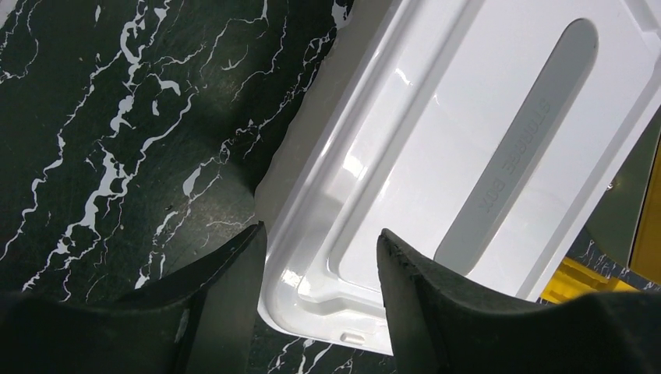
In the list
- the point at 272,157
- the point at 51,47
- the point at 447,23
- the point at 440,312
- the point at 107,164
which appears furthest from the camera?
the point at 272,157

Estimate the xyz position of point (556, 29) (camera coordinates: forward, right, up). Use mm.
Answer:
(177, 123, 86)

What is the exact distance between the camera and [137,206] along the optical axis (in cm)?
27.2

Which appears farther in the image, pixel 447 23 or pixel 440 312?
pixel 447 23

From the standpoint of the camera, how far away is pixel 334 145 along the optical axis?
156mm

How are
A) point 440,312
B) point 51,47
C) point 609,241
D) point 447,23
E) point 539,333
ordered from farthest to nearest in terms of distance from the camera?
1. point 609,241
2. point 51,47
3. point 447,23
4. point 440,312
5. point 539,333

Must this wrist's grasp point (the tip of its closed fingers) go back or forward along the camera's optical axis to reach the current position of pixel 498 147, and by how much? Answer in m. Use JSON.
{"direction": "forward", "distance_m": 0.037}

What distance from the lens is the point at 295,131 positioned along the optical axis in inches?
10.64

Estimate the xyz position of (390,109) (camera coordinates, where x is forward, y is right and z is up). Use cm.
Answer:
(15.4, 3.0, 3.7)

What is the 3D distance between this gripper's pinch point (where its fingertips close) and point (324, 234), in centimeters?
1.3

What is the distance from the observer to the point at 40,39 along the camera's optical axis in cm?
21.9

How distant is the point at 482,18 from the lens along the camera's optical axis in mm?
157

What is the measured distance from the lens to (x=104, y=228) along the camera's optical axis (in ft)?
0.878

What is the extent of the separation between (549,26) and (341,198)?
0.468ft

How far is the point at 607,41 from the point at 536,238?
0.125m

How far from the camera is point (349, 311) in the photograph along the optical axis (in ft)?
0.595

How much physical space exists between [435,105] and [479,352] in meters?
0.130

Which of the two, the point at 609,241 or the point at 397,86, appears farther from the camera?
the point at 609,241

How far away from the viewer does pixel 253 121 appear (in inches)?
11.26

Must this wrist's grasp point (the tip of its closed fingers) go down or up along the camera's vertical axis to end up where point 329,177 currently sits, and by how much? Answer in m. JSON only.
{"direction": "up", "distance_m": 0.024}

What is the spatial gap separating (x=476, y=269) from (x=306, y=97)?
0.188 metres

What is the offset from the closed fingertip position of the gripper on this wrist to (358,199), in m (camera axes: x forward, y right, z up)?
(0.014, 0.019, 0.013)

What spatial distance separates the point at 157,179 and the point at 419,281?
24.8cm

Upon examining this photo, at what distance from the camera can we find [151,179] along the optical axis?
270 mm

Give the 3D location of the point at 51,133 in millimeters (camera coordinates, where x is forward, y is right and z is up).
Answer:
(236, -194, 40)

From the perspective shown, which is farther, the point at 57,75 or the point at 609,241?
the point at 609,241

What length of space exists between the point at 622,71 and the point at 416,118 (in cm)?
15.6
